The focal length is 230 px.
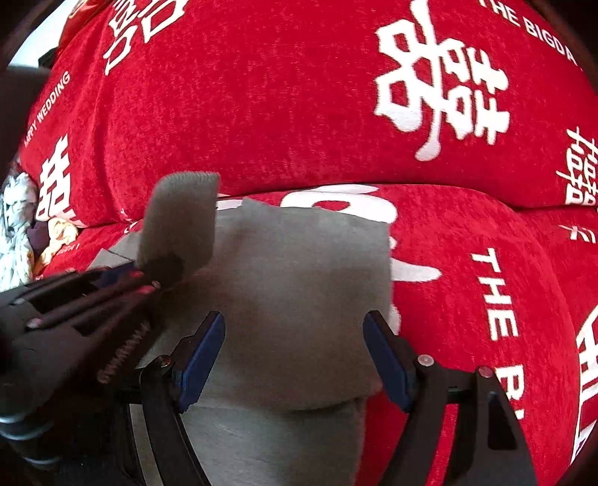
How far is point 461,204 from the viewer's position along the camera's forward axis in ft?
0.76

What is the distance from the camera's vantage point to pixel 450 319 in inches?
5.72

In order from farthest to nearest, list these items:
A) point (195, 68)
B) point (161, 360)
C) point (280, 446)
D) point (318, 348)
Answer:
1. point (195, 68)
2. point (318, 348)
3. point (280, 446)
4. point (161, 360)

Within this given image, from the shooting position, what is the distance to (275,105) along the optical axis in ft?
0.70

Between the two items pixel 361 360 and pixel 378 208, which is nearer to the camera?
pixel 361 360

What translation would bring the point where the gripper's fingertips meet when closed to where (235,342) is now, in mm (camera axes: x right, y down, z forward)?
(-45, 30, 35)

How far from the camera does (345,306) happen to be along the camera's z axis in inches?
6.49

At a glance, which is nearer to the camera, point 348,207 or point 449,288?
point 449,288

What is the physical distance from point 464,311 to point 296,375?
0.465ft

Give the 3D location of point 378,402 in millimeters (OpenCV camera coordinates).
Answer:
(55, 95, 119)

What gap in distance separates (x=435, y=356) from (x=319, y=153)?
0.777 ft

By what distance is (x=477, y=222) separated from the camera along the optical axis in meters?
0.21

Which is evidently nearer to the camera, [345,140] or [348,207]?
[345,140]

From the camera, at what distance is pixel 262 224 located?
25.5 cm

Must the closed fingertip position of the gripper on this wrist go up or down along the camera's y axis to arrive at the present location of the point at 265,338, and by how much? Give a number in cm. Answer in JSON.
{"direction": "down", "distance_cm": 2.5}

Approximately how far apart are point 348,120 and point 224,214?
0.657ft

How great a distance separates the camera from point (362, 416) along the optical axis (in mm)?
108

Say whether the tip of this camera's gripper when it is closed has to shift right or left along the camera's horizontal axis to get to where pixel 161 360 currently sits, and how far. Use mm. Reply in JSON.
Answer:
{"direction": "left", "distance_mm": 50}

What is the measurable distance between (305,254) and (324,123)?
0.474 feet

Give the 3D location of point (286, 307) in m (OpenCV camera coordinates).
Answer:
(-0.005, 0.040, 0.177)

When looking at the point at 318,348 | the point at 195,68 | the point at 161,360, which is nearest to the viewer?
the point at 161,360

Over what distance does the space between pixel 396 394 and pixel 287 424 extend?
85 millimetres

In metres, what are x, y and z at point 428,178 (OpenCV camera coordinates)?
(0.177, -0.101, 0.251)

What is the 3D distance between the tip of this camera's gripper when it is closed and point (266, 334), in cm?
4.7

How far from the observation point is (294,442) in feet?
0.35

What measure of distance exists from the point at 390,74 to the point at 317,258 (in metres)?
0.21

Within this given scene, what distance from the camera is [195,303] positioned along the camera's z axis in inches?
7.60
